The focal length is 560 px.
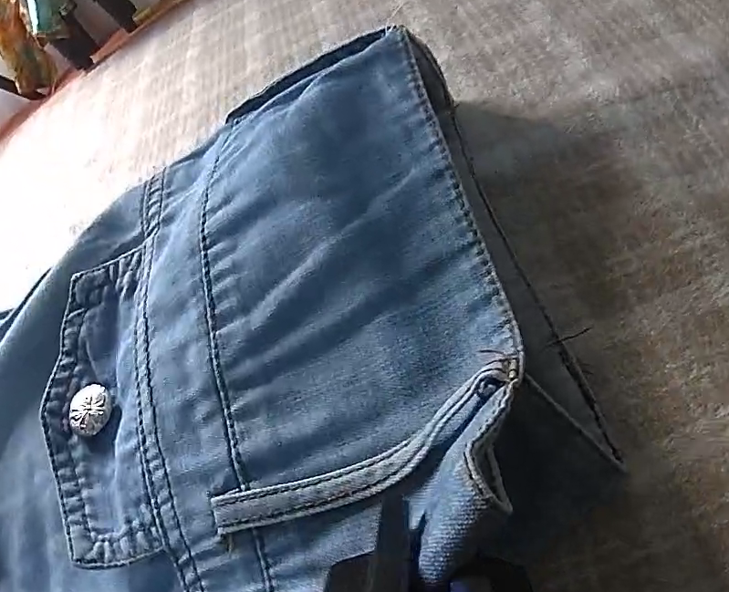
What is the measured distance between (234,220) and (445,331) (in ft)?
0.25

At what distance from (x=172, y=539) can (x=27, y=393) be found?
9.2 centimetres

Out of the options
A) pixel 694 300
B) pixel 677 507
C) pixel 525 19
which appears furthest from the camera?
pixel 525 19

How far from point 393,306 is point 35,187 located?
37.6cm

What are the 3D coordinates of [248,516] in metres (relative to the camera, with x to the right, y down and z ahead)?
(-0.030, 0.055, 0.132)

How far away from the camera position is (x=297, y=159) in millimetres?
168

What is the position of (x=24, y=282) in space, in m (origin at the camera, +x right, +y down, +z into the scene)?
(-0.219, -0.014, 0.314)

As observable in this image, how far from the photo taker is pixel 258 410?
140 mm

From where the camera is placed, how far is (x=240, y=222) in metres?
0.17

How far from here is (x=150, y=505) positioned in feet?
0.47

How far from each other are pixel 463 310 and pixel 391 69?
0.09 meters

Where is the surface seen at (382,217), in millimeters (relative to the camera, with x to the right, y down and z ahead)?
(5, -21, 150)

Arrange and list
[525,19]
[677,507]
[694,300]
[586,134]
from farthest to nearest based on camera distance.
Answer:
[525,19], [586,134], [694,300], [677,507]

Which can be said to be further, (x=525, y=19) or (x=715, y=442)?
(x=525, y=19)

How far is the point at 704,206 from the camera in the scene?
0.16 metres

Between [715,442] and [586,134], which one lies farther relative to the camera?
[586,134]

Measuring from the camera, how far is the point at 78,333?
191 millimetres

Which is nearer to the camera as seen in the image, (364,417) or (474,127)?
(364,417)

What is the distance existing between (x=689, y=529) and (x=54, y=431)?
200 mm

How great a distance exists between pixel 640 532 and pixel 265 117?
0.571ft

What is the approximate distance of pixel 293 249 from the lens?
15.5cm

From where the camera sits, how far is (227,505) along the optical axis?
0.441 ft

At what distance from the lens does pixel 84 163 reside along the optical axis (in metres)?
0.36
